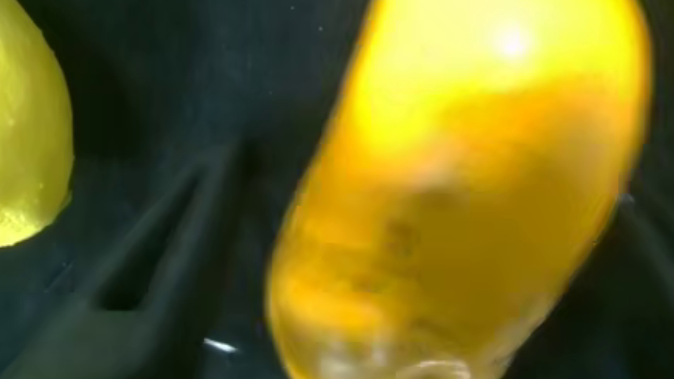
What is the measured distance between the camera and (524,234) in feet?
0.27

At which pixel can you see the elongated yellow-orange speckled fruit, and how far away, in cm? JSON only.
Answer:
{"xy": [472, 160], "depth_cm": 7.7}

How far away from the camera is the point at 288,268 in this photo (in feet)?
0.32

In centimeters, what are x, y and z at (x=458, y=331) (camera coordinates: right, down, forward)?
(2.2, 2.5, 8.8)

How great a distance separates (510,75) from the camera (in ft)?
0.24

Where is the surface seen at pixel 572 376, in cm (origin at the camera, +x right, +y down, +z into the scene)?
(8.0, 6.3, 16.6)

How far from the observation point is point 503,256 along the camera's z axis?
0.08m

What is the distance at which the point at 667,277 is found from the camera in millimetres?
79

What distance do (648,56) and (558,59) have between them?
0.06 meters

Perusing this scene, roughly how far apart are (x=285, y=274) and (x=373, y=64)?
0.04 m

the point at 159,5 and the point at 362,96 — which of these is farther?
the point at 159,5

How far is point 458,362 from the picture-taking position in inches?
3.60

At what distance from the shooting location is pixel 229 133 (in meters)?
0.13

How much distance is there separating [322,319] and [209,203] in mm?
31

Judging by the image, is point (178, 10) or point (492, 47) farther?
point (178, 10)

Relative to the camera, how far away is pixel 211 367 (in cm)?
16.6

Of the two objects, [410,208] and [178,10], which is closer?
[410,208]
